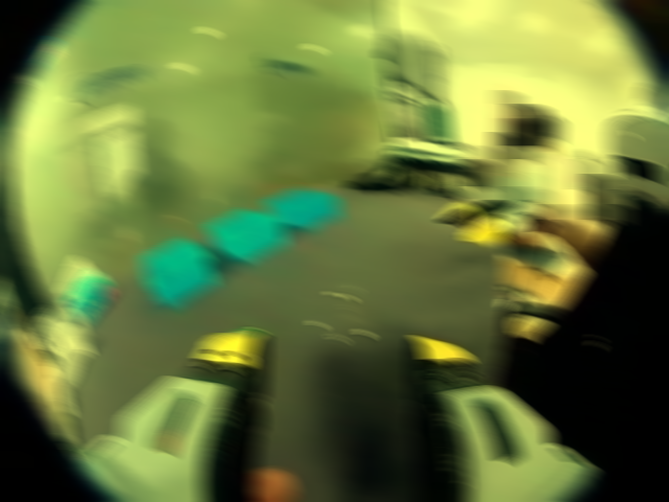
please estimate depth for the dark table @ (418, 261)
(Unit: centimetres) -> 35.2 centimetres.
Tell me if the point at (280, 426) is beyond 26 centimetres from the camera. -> No.
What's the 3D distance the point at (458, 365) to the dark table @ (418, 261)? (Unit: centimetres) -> 29.1 centimetres.
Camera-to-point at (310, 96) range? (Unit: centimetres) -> 74.2 centimetres.
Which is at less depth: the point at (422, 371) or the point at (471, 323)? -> The point at (422, 371).
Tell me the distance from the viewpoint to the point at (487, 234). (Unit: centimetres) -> 23.8 centimetres.
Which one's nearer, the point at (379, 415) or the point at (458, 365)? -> The point at (458, 365).
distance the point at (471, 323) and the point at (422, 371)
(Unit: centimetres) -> 19.3 centimetres.
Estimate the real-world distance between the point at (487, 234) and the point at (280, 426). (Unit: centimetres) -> 30.8 centimetres.
